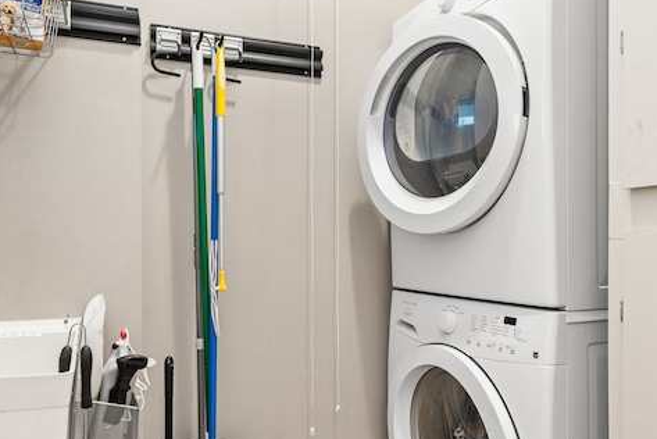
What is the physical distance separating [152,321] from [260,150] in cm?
58

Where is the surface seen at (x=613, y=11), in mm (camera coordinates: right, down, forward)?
(551, -402, 1056)

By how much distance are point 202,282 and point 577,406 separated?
0.94 metres

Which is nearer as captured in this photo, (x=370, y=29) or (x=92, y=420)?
(x=92, y=420)

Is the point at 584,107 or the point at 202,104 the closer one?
the point at 584,107

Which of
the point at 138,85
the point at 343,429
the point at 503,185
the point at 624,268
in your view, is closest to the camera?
the point at 624,268

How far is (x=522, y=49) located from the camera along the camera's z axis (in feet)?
3.88

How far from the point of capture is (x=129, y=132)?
1399 mm

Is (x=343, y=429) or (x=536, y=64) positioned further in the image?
(x=343, y=429)

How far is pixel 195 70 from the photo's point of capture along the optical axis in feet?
4.74

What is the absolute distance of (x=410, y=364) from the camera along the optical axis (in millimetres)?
1440

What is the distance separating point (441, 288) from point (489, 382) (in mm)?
289

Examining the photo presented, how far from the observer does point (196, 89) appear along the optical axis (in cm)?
144

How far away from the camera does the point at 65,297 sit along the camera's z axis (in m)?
1.33

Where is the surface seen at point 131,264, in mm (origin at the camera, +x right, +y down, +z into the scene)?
(-505, 116, 1385)

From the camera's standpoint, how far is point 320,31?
1701 millimetres

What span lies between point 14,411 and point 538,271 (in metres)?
1.03

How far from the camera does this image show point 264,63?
1616 millimetres

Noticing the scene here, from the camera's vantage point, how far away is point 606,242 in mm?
1166

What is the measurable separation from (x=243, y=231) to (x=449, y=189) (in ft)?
1.98

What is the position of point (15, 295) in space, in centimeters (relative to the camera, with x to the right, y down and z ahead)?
(-75, 18, 129)

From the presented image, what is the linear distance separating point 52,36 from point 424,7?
0.96 m

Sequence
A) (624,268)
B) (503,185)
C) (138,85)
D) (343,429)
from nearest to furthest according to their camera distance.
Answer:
(624,268), (503,185), (138,85), (343,429)
